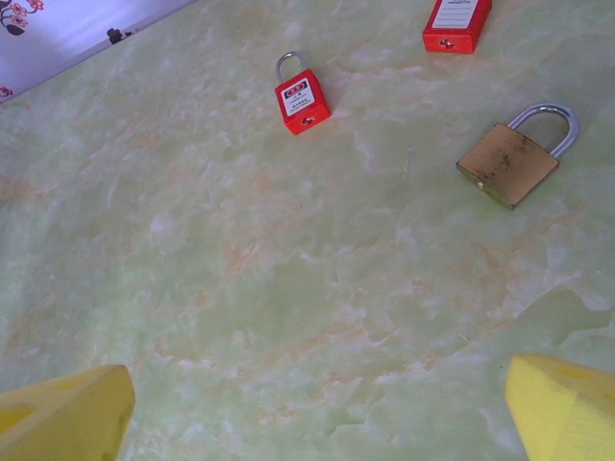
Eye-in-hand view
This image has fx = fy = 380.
Pick the item nearer the photo's left edge: the red padlock at (302, 99) or the brass padlock at (514, 159)?
the red padlock
If the red padlock at (302, 99) is struck on the side facing away from the brass padlock at (514, 159), which way does it get knocked from the camera's view, right or left?
right
